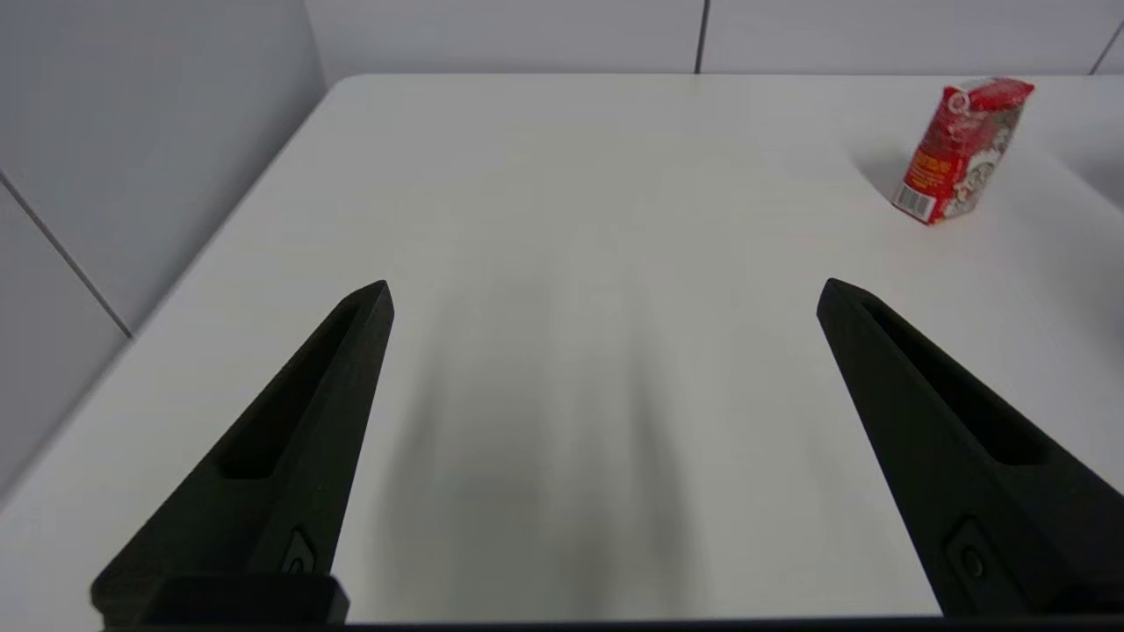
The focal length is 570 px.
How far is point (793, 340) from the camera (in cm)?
31.3
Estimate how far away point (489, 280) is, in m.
0.355
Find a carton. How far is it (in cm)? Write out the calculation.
Location: (961, 149)
Edge pixels: (926, 128), (998, 163)
Apparent size = √((998 - 926)² + (163 - 128)²) = 80 px
Actual size ≈ 5.4 cm
Depth = focal length · actual size / apparent size = 570 · 5.4 / 80 = 38.5 cm
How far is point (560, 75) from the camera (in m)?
0.594
